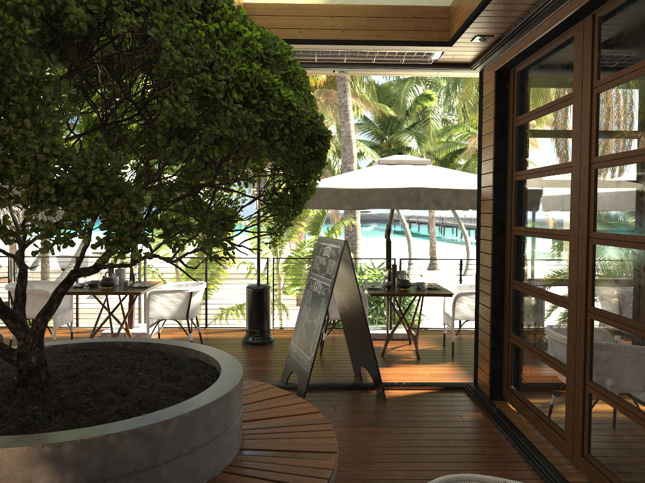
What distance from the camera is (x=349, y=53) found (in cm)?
479

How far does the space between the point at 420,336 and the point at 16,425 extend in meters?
5.80

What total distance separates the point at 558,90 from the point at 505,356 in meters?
2.25

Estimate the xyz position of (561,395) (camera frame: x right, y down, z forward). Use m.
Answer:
(1.61, 1.11, 3.77)

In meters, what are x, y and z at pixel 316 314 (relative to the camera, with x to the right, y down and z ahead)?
(-0.05, 0.72, 4.85)

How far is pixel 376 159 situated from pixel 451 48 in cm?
2507

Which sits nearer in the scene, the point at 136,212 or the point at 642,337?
the point at 136,212

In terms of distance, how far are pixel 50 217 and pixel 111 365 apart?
57.4ft

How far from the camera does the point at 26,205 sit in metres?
1.44

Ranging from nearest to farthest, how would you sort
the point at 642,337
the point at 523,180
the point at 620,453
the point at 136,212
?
the point at 136,212
the point at 642,337
the point at 620,453
the point at 523,180

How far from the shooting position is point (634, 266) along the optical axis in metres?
2.94

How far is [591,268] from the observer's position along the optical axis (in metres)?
3.36

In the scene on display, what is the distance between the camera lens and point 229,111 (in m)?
1.66

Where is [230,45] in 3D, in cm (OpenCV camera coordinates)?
(-31, -62, 187)

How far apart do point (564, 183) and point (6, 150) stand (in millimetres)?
3399

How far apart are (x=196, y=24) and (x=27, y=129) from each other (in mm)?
658

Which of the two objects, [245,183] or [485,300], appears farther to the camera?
[485,300]

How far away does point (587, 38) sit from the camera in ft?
11.2

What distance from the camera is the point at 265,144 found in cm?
184

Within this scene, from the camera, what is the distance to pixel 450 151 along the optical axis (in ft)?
122

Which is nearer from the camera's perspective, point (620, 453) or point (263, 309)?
point (620, 453)

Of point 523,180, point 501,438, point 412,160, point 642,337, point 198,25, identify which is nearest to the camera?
point 198,25

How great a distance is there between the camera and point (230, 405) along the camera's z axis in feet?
8.05
